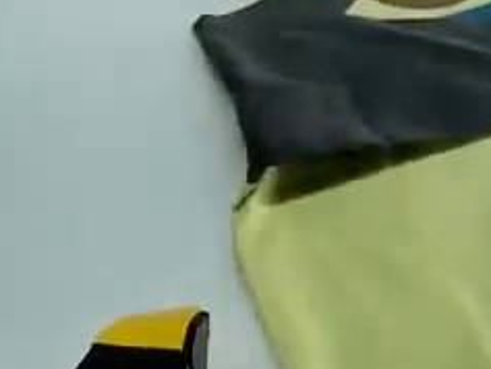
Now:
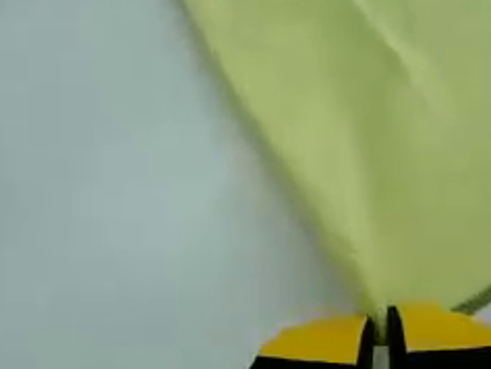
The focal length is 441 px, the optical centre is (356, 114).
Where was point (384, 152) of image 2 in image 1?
out of view
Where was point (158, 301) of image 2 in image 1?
out of view
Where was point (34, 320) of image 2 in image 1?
out of view
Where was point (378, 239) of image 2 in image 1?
out of view
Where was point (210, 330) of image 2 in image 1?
out of view
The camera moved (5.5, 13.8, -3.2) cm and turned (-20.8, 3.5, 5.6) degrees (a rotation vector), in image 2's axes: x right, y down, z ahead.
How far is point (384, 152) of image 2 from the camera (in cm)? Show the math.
In image 1: out of view, so can't triangulate
Depth by eye ≈ 15.3 cm
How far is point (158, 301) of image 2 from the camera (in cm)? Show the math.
In image 1: out of view, so can't triangulate
Depth by eye ≈ 11.5 cm
